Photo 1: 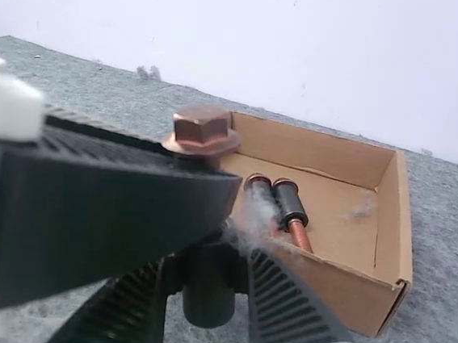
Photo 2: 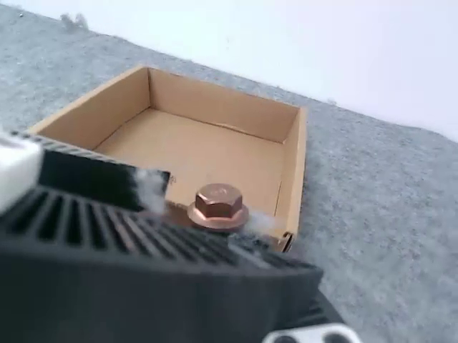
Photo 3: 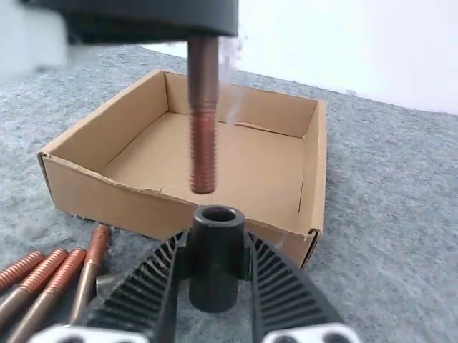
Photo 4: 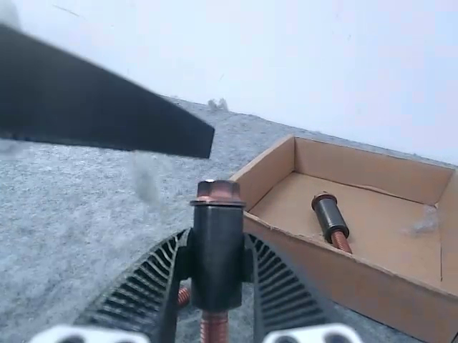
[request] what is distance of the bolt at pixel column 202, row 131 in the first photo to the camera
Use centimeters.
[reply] 8.6 centimetres
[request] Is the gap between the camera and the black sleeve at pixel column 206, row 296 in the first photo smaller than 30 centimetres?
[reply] yes
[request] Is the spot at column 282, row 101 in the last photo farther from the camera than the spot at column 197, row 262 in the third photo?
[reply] yes
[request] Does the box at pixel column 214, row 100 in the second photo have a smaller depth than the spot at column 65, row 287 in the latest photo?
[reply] no
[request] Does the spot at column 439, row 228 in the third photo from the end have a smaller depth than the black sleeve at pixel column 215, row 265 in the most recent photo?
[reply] no
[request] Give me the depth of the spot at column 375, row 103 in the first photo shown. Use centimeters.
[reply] 40.2 centimetres
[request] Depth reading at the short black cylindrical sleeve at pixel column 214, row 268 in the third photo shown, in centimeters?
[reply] 11.2 centimetres
